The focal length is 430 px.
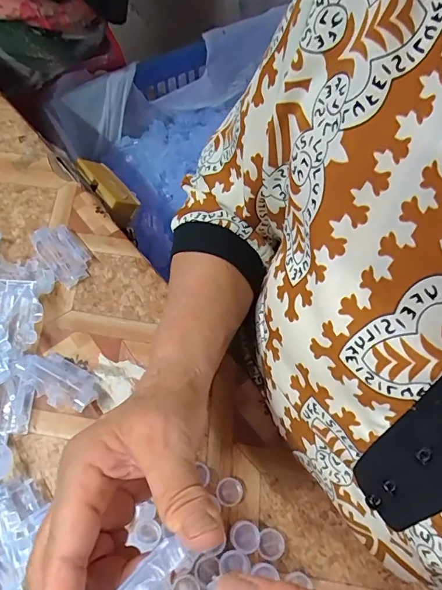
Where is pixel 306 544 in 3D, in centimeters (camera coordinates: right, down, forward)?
(6.4, 18.8, 32.1)

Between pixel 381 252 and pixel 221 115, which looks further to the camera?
pixel 221 115

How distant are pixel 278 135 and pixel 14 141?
0.365 meters

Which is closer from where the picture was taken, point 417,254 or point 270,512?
point 417,254

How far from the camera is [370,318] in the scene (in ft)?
0.699

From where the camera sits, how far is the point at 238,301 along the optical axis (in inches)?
13.83

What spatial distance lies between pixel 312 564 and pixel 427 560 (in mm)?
102

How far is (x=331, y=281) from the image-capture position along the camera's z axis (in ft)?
0.734

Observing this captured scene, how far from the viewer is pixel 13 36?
77.9cm

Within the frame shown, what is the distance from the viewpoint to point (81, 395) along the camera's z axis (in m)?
0.346

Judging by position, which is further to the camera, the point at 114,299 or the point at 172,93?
the point at 172,93

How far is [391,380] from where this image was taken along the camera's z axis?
20.8 cm

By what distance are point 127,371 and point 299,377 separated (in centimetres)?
17.2

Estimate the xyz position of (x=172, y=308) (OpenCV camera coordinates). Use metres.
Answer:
(-0.036, 0.010, 0.321)

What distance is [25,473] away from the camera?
34.1 cm

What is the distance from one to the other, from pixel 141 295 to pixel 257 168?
6.89 inches

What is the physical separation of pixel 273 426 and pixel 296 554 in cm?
9.3

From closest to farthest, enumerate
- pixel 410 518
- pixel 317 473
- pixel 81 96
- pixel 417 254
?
pixel 417 254 < pixel 410 518 < pixel 317 473 < pixel 81 96

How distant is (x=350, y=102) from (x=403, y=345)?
0.119 meters

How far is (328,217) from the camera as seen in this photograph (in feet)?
0.726

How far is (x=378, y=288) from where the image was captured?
208mm

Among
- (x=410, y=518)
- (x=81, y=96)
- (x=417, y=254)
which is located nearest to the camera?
(x=417, y=254)

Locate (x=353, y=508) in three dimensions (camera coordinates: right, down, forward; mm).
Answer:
(90, 144, 289)
